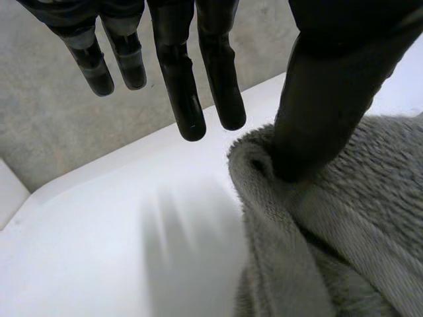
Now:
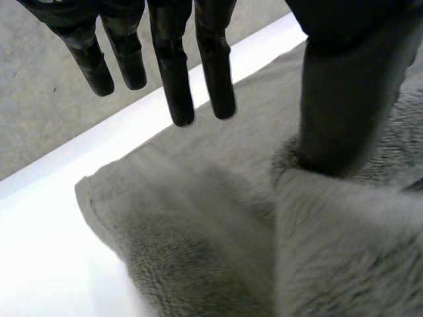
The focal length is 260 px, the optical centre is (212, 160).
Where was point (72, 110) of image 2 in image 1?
[164, 104]
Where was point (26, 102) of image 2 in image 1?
[130, 93]
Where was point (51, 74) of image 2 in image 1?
[152, 71]
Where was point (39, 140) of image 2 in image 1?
[134, 127]
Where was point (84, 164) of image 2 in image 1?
[170, 155]
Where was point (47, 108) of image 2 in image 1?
[145, 100]
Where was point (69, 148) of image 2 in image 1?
[157, 137]
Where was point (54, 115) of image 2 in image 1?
[149, 106]
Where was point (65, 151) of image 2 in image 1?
[153, 140]
